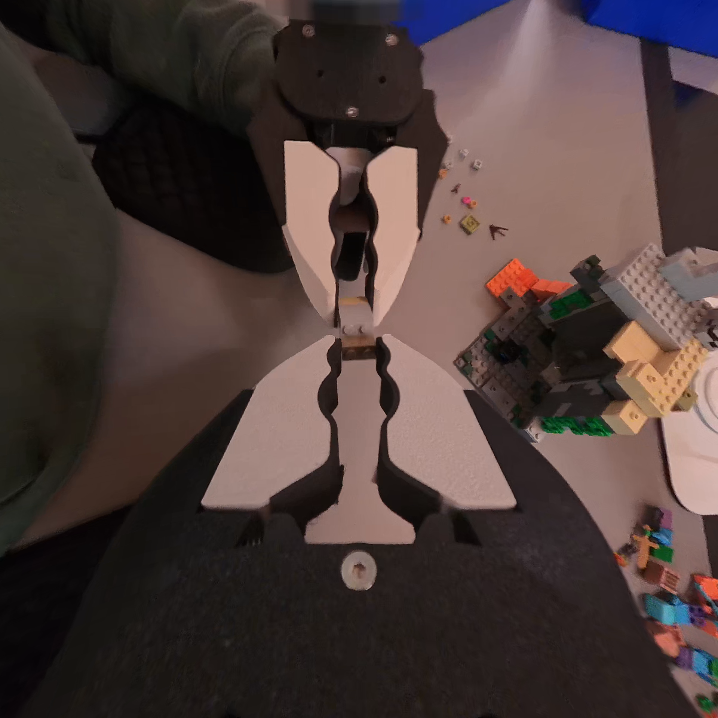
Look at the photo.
The scene depth at the half-built model at (582, 349) is 27.9 cm.
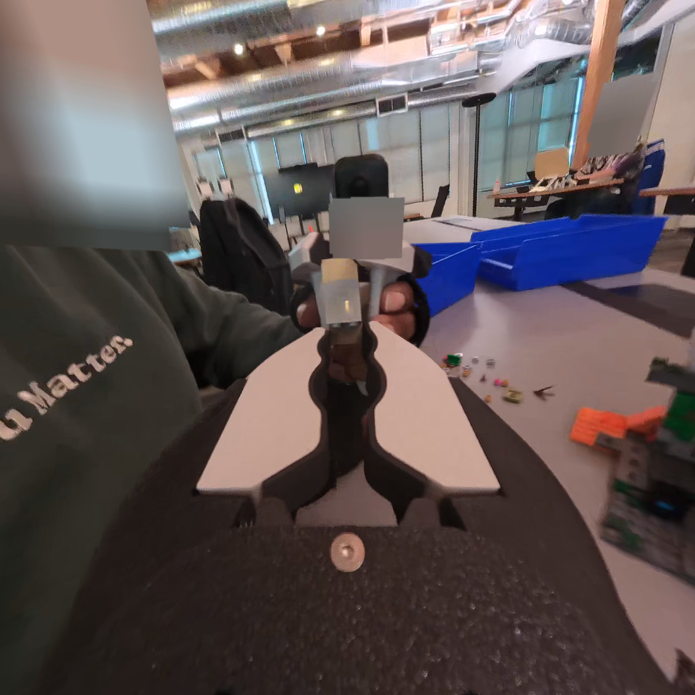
The scene depth at the spot at (654, 498) is 18.0 cm.
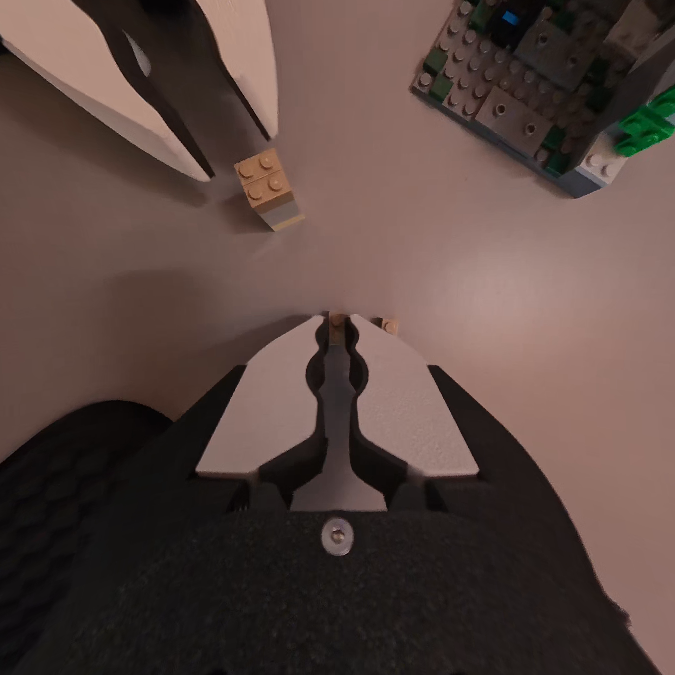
The scene depth at the small tan brick at (336, 327) is 14.6 cm.
